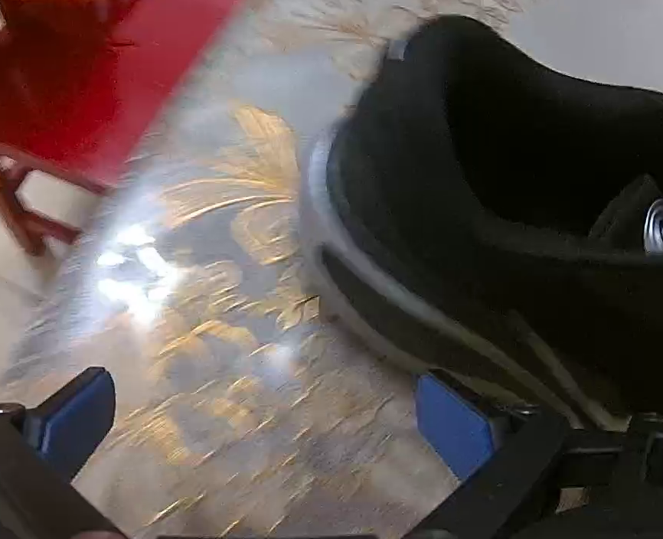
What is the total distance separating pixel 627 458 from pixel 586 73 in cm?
32.4

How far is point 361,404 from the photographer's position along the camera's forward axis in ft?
0.743

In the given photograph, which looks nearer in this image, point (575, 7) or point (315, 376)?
point (315, 376)

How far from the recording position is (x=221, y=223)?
0.254 metres

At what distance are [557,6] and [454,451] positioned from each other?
1.212ft

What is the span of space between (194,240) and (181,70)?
0.573 metres

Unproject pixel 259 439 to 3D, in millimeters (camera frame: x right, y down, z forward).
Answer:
(-27, 67, 215)

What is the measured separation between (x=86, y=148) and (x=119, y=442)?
0.559 meters

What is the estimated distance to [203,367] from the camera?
22.5 centimetres

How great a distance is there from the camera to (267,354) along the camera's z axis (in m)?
0.231

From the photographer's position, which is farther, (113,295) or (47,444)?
(113,295)

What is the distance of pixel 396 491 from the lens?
21.2 centimetres

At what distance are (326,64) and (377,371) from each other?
17.4 centimetres

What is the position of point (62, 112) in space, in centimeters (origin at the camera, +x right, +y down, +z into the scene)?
(-35.8, -21.1, 68.6)

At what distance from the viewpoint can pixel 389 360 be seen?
9.26 inches

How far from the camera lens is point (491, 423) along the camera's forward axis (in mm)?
104

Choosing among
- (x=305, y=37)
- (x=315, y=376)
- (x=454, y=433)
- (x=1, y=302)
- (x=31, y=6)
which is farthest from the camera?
(x=1, y=302)

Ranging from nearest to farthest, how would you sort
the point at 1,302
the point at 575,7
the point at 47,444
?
the point at 47,444
the point at 575,7
the point at 1,302

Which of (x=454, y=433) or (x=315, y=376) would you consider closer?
(x=454, y=433)

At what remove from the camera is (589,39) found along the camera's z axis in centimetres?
35.5

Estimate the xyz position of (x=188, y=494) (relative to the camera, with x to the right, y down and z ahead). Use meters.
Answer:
(-0.053, 0.087, 0.201)

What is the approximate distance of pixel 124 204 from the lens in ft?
0.826

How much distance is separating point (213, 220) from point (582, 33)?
29.7cm
